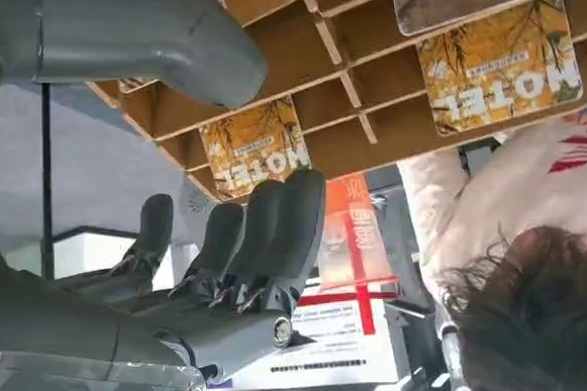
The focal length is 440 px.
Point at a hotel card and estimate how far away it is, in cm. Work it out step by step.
Location: (255, 145)
Endpoints: (209, 164), (302, 133)
Span in pixels = sqrt((302 - 209)^2 + (164 - 133)^2) = 98 px
Real span: about 5.4 cm
Depth = focal length * real span / span in pixels = 440 * 5.4 / 98 = 24.2 cm
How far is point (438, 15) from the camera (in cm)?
15.4
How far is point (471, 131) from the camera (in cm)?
20.5
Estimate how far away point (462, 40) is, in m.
0.185
